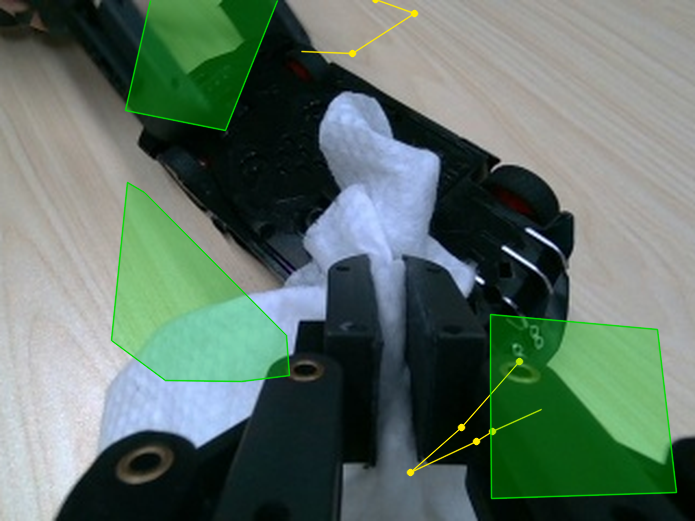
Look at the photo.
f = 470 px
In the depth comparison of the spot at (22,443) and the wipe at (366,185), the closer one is the wipe at (366,185).
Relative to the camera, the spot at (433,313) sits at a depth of 3 in.
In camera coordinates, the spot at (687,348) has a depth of 6 in.
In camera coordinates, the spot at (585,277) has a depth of 6 in.
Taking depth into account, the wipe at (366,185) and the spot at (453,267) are 1 in apart.
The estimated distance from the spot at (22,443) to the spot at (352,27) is 9 in.
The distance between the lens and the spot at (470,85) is 9 in.
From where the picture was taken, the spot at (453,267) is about 4 in away.
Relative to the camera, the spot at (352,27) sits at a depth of 10 in.
